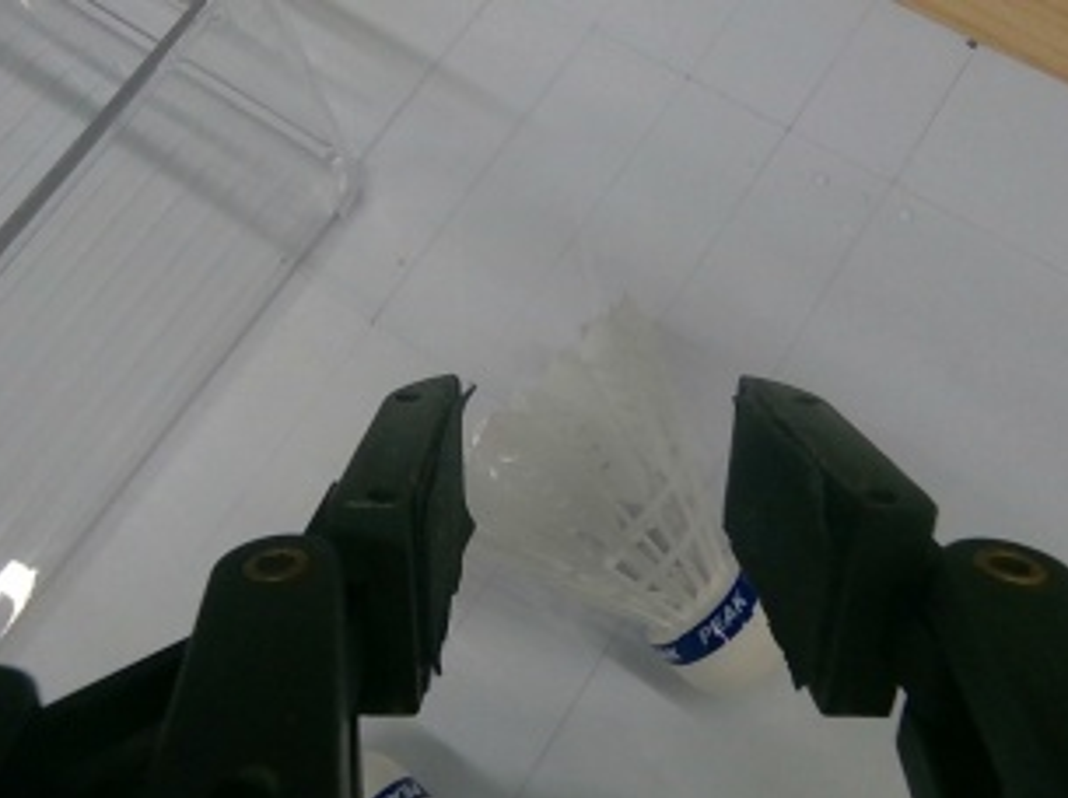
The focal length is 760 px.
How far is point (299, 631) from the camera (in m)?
0.06
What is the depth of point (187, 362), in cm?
19.0
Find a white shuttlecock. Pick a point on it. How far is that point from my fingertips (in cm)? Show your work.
Where the fingertips would meet: at (598, 464), depth ≈ 11.2 cm
White shuttlecock: at (583, 484), depth ≈ 13.4 cm
Forward = object depth − fingertip depth = 13.4 − 11.2 = 2.2 cm
Right of the fingertips ≈ -0.1 cm
Down from the fingertips ≈ 0.5 cm
Straight-line distance = √(forward² + right² + down²) = √(2.2² + (-0.1)² + 0.5²) = 2.3 cm
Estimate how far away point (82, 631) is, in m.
0.18
